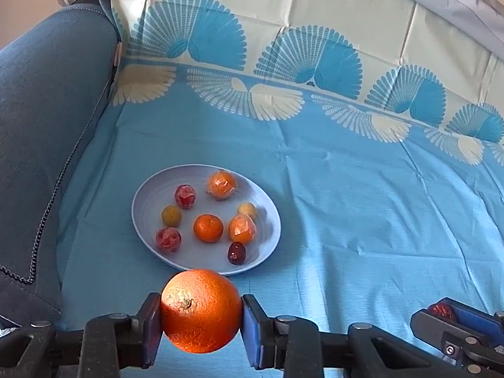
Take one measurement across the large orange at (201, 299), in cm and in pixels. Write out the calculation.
Physical size ~ 3.5 cm
Opposite edges: (201, 269), (201, 352)
Size in pixels = 352 - 269 = 83 px
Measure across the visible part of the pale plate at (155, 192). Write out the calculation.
Physical size ~ 19.9 cm
Opposite edges: (131, 210), (280, 227)
Size in pixels = sqrt((280 - 131)**2 + (227 - 210)**2) = 150 px
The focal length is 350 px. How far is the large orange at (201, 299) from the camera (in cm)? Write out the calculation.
Depth = focal length * physical size / size in pixels = 350 * 3.5 / 83 = 14.8 cm
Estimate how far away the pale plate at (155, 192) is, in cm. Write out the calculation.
Depth = focal length * physical size / size in pixels = 350 * 19.9 / 150 = 46.4 cm
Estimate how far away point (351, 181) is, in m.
0.596
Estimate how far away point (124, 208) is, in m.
0.463
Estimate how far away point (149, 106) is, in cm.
66.9
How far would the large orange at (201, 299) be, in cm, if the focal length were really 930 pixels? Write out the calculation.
Depth = focal length * physical size / size in pixels = 930 * 3.5 / 83 = 39.2 cm
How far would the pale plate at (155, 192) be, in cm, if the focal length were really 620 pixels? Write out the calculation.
Depth = focal length * physical size / size in pixels = 620 * 19.9 / 150 = 82.3 cm
